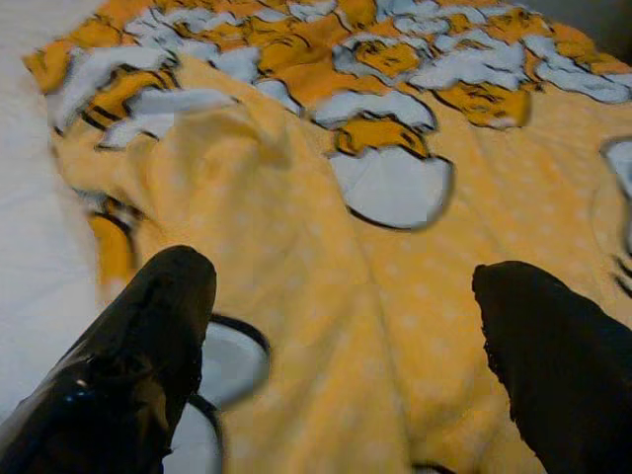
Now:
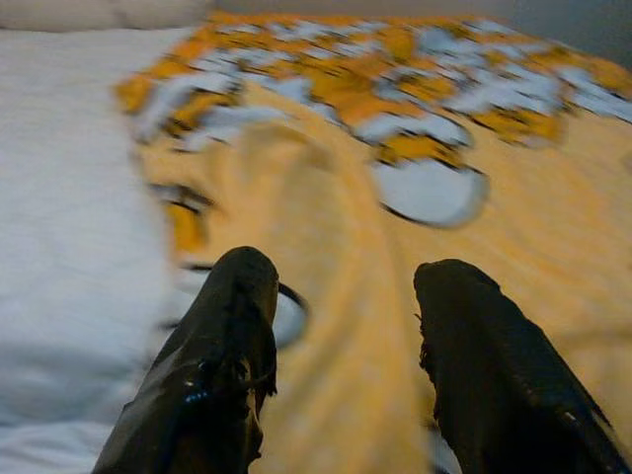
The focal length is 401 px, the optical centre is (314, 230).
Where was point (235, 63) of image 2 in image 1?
[173, 28]
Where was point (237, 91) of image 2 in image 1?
[170, 68]
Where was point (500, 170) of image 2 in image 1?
[468, 158]
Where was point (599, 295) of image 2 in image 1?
hidden
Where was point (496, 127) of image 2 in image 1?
[461, 106]
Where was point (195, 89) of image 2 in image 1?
[120, 66]
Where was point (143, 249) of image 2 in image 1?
[63, 272]
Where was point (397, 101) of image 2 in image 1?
[357, 75]
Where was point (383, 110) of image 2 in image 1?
[342, 86]
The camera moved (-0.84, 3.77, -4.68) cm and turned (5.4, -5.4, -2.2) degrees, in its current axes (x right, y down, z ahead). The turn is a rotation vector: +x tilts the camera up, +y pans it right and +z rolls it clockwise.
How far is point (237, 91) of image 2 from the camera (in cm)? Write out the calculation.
Match in image 1: (170, 68)
Lens distortion: small
Without the rotation = (170, 68) rotated by (-5.4, 5.4, 2.2) degrees = (220, 110)
Shift in y = 110 - 91 = 19 px
Pixels from centre = 110 - 230 = -120 px
Depth = (focal length * move down - pixels from centre * move ahead) / shift = (401 * 3.77 - (-120) * (-4.68)) / 19 = (1511.77 - 561.6) / 19 = 950.17 / 19 = 50.0 cm
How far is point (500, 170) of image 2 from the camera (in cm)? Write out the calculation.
Match in image 1: (468, 158)
Lens distortion: small
Without the rotation = (468, 158) rotated by (-5.4, 5.4, 2.2) degrees = (513, 201)
Shift in y = 201 - 170 = 31 px
Pixels from centre = 201 - 230 = -29 px
Depth = (focal length * move down - pixels from centre * move ahead) / shift = (401 * 3.77 - (-29) * (-4.68)) / 31 = (1511.77 - 135.72) / 31 = 1376.05 / 31 = 44.4 cm
